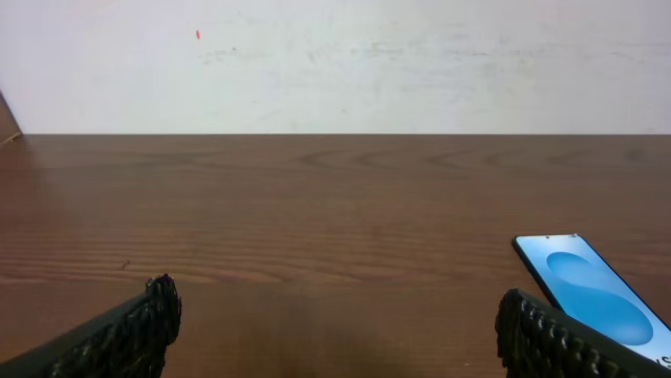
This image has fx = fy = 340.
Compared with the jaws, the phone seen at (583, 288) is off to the right.
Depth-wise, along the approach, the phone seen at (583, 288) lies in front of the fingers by 167 mm.
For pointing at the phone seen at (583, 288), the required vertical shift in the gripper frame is down.
